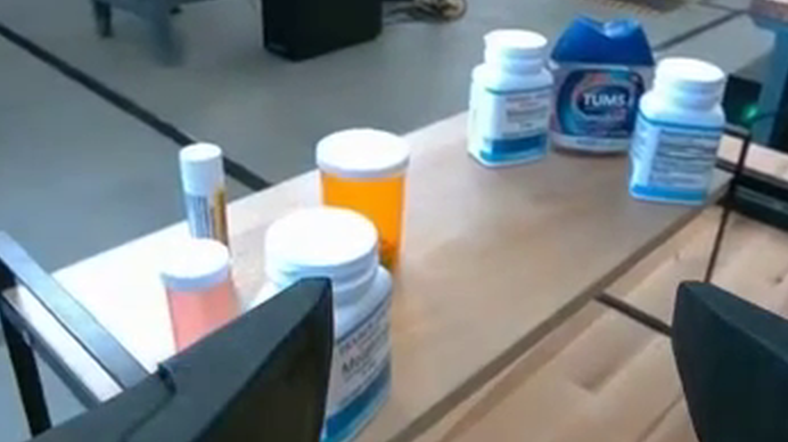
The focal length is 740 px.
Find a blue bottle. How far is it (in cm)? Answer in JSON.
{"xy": [600, 64], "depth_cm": 49.0}
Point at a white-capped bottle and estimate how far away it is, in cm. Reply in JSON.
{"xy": [682, 115], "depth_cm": 44.1}
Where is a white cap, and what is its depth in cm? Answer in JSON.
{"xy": [363, 151], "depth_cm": 35.6}
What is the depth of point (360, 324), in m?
0.261
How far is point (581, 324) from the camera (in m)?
0.593
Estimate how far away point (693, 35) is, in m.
4.043
